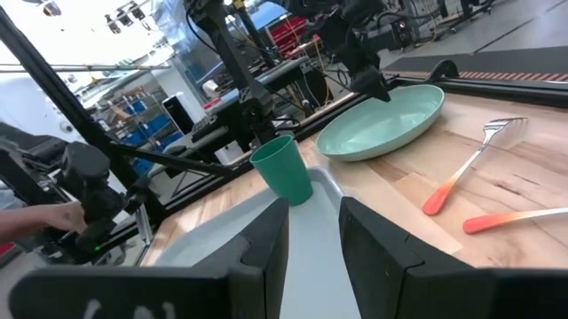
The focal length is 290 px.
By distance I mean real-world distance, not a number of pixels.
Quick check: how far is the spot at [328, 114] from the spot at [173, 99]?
Looks like 1806 mm.

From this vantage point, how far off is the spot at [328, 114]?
855 mm from the camera.

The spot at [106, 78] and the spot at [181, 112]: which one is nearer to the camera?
The spot at [181, 112] is closest.

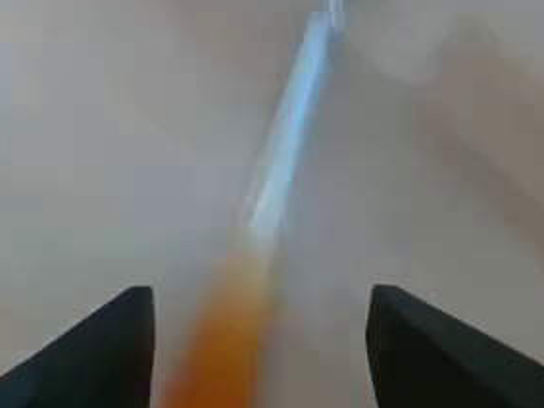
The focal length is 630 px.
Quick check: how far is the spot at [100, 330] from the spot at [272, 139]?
Looks like 65 mm.

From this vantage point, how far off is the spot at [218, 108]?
136 mm from the camera.

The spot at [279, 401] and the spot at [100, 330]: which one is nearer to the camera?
The spot at [100, 330] is closest.

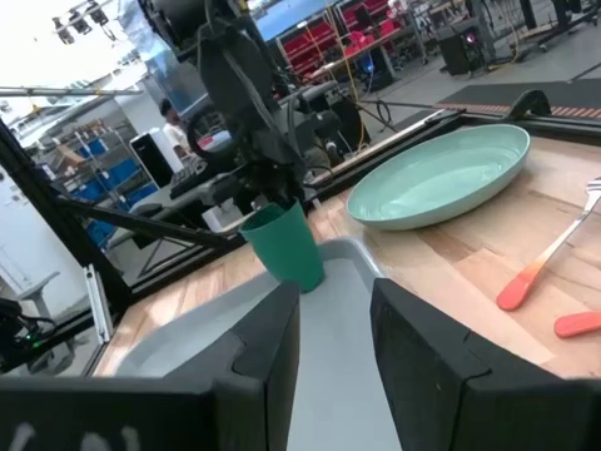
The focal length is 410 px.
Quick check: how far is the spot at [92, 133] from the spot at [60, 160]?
Looks like 505 mm.

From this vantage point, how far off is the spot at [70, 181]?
4768 mm from the camera.

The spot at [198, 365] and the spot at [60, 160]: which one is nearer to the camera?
The spot at [198, 365] is closest.

